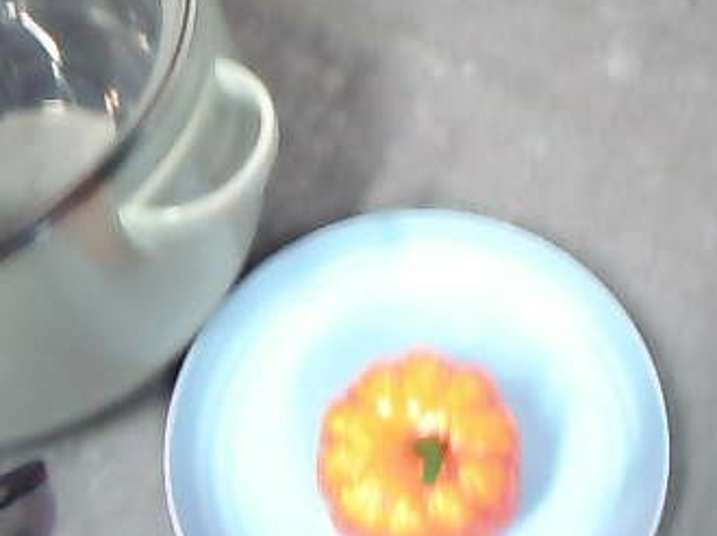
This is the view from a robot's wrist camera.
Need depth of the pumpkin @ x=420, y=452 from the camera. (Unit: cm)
Estimated at 34.6 cm.

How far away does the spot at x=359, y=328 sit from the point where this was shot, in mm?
Maybe 434 mm.

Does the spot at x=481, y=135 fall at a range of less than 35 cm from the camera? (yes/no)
No.

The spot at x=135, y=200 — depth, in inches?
Depth: 13.3 in.

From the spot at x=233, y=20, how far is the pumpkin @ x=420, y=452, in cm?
Roughly 28.8 cm in a straight line.

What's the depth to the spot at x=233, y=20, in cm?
53.4 cm, roughly.

